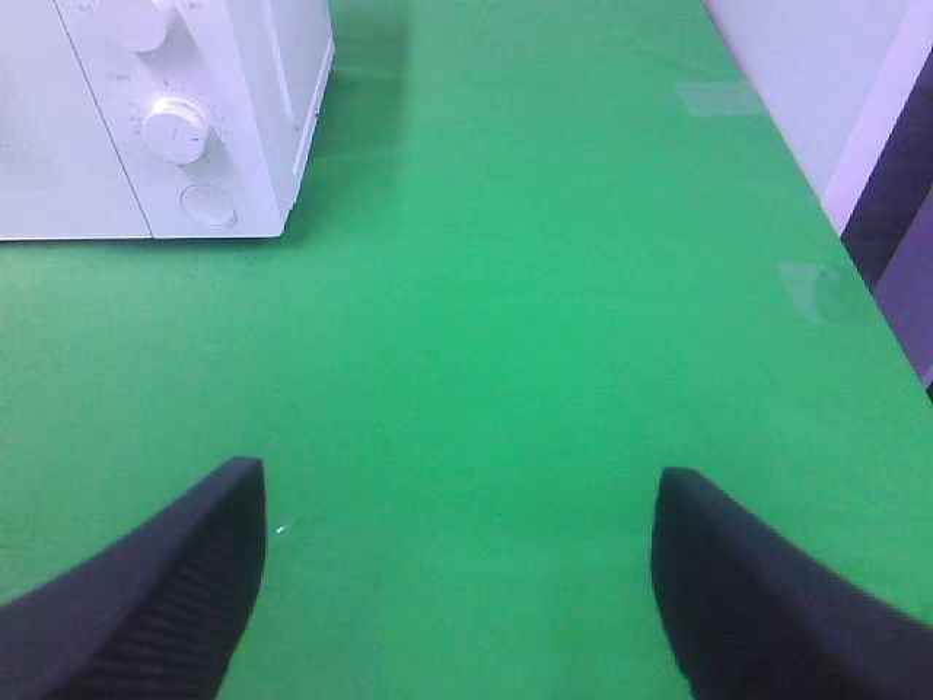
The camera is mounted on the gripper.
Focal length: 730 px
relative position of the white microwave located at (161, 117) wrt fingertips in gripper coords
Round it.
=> The fingertips need to go 7 inches left, 1 inch up and 14 inches forward.
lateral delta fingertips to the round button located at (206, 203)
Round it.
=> 7 inches left.
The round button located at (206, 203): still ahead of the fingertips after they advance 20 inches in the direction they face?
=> No.
